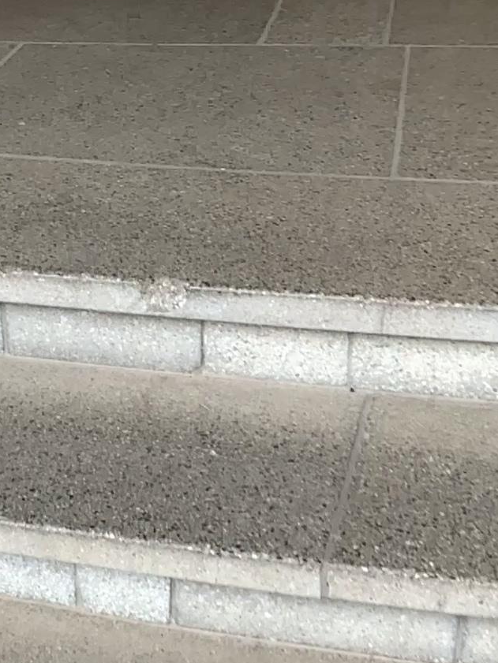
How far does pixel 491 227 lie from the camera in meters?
1.67

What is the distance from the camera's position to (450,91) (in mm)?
2226

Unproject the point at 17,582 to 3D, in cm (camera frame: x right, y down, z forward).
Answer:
(-26, 29, 141)

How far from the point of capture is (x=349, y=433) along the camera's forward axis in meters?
1.48

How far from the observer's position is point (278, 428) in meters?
1.49

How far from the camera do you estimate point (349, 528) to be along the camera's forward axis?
132 centimetres

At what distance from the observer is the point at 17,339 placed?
64.6 inches

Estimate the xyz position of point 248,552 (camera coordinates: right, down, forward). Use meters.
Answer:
(0.00, 0.23, 1.29)

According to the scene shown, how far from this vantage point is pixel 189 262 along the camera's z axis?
158cm

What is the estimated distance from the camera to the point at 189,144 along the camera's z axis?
6.49 feet

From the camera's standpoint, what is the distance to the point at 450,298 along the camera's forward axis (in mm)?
1478
